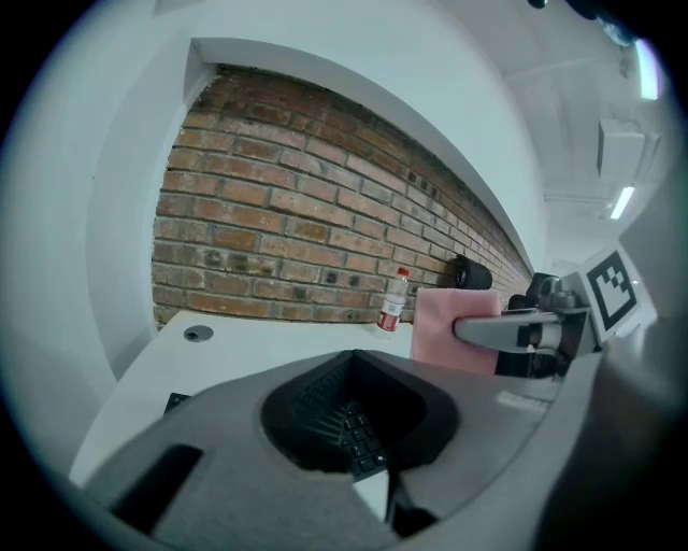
what depth is the spot at pixel (398, 222) at
54.0 centimeters
Looking at this photo, what's the depth of the spot at pixel (399, 187)?
51.3 centimeters
The spot at pixel (398, 222) and the spot at pixel (471, 207): distance?
54.8 centimeters
Of the spot at pixel (471, 207) and the spot at pixel (420, 308), which one is farther from the camera?
the spot at pixel (471, 207)
